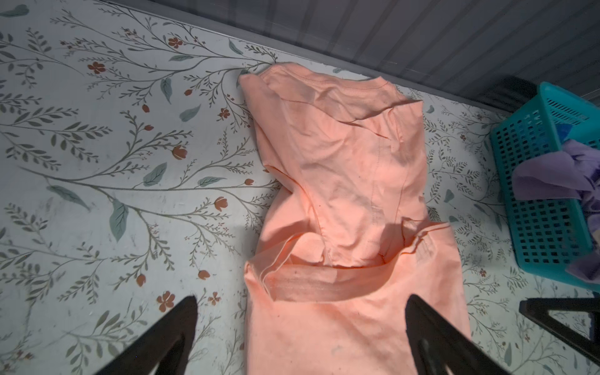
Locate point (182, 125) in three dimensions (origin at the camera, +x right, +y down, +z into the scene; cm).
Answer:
(-14.5, -7.1, 25.8)

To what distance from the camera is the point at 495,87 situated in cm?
47.7

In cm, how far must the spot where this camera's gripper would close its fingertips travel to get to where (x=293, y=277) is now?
13.8

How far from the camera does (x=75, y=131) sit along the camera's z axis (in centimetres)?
22.0

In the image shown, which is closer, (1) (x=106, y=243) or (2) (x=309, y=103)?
(1) (x=106, y=243)

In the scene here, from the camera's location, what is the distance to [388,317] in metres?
0.29

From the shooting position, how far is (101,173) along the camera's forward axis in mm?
219

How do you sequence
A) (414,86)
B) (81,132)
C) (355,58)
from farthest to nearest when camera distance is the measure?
(414,86), (355,58), (81,132)

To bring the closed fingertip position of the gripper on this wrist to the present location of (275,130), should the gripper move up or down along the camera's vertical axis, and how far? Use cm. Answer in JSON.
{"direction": "up", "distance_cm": 11.8}

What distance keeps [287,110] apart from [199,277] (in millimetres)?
222

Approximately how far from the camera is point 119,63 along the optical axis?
250 mm

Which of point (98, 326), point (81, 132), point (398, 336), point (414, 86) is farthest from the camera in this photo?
point (414, 86)

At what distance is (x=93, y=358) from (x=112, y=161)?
0.565 feet

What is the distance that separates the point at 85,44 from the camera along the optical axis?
0.24 metres

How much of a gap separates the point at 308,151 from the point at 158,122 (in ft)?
0.62

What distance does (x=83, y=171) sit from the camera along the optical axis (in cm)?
21.4

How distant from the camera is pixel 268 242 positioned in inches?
9.61

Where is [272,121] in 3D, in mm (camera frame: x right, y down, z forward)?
(-35, -79, 267)

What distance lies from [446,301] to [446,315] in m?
0.02

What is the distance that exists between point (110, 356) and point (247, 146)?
237 mm

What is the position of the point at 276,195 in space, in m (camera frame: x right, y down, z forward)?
(-0.032, 0.009, 0.283)

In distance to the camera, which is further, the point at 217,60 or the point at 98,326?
the point at 217,60

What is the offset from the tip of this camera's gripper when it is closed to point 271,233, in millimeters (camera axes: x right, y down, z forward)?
(-33, -1, 153)

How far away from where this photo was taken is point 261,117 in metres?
0.27

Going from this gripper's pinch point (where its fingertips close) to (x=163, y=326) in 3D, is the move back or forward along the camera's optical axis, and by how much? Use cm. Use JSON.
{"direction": "back", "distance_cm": 2.0}

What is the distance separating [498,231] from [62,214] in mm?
645
